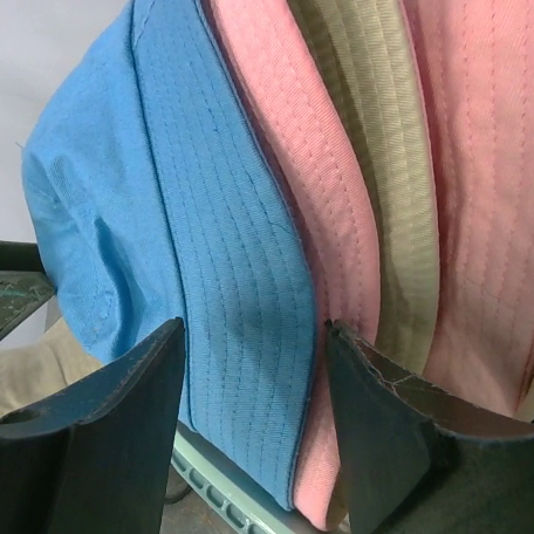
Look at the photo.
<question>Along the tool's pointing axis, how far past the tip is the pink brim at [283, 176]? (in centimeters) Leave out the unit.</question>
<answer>2.5</answer>
